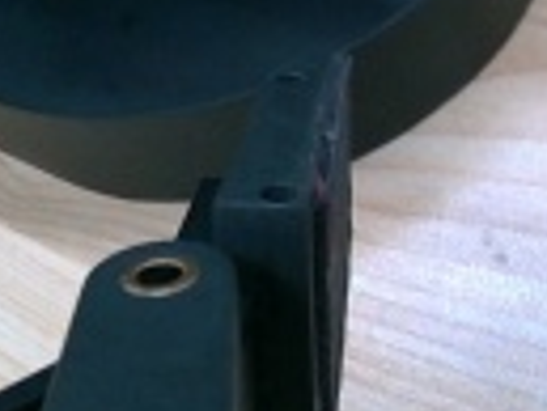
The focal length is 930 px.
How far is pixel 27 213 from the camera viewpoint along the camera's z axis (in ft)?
0.69

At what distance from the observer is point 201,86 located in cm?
21.1

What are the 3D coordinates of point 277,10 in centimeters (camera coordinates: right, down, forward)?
(0.1, -4.6, 21.7)

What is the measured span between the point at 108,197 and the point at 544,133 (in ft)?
0.31

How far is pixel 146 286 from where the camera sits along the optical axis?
0.07 meters

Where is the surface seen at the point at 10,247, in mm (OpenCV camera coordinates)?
(-55, 8, 207)

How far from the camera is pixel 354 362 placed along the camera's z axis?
0.546 ft

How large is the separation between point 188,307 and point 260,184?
0.53 inches

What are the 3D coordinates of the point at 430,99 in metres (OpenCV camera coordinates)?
(0.032, -0.021, 0.184)

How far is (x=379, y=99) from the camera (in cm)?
17.6

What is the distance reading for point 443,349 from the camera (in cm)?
16.1

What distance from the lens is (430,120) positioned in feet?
0.62

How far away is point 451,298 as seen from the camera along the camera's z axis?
166 millimetres

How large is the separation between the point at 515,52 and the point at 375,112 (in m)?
0.04

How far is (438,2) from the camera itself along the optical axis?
165mm

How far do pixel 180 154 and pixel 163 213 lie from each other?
0.83 inches
